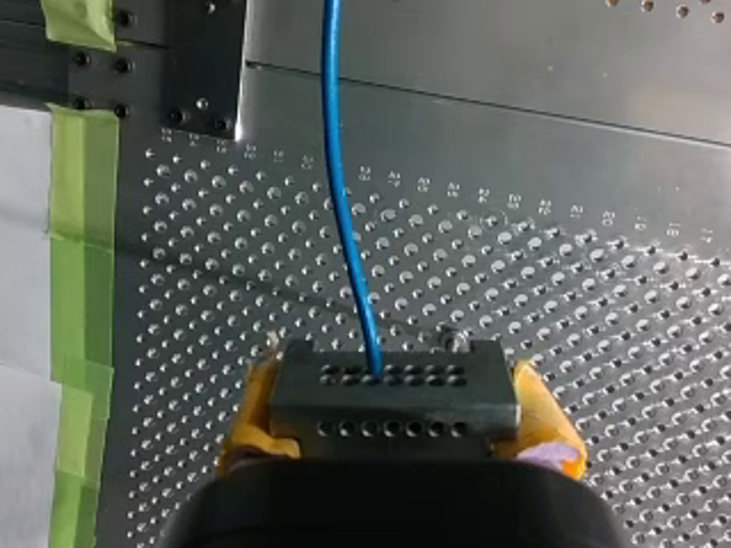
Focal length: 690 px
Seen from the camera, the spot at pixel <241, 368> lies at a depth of 51.7 cm.
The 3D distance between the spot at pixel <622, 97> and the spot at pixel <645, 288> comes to 12.3 cm.
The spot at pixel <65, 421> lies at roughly 56.2 cm from the camera.
